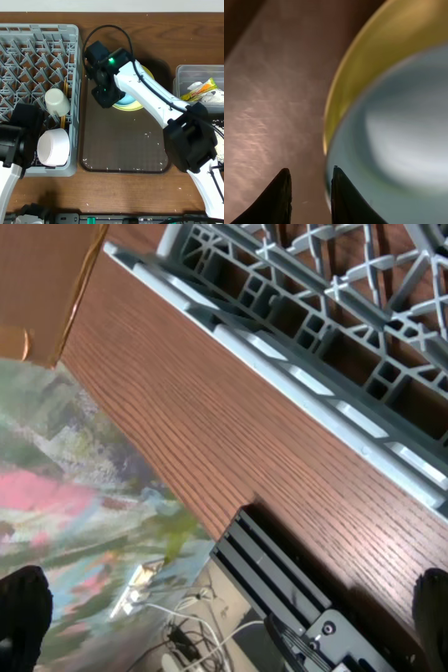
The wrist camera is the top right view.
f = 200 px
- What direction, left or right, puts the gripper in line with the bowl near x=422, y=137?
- Right.
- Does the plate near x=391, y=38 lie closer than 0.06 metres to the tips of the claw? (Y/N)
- N.
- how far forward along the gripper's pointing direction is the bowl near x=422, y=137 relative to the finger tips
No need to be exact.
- 0.04 metres.
